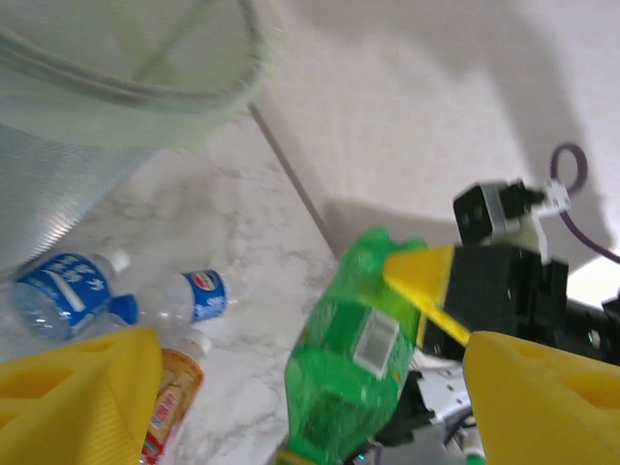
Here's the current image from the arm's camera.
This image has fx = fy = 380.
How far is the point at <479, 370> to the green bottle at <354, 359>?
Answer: ~0.103m
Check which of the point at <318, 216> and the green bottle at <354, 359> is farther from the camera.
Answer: the point at <318, 216>
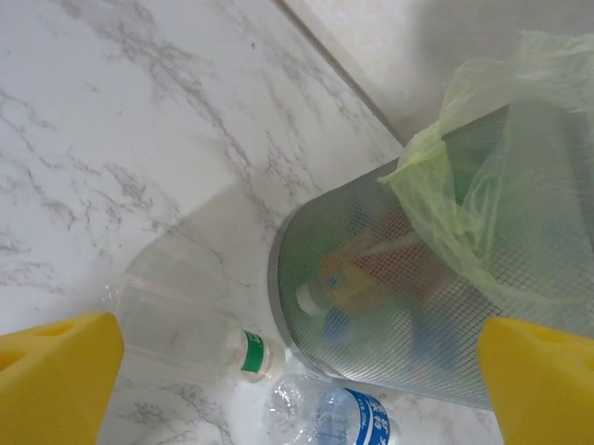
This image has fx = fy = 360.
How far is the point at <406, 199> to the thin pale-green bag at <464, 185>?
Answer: ~0.042m
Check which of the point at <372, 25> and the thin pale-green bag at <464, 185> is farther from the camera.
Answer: the point at <372, 25>
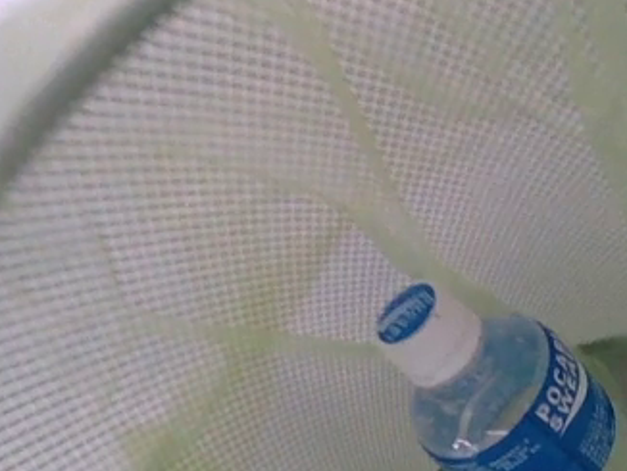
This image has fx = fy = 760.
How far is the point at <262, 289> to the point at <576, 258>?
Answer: ~0.116m
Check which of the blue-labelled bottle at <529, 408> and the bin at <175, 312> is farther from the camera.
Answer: the blue-labelled bottle
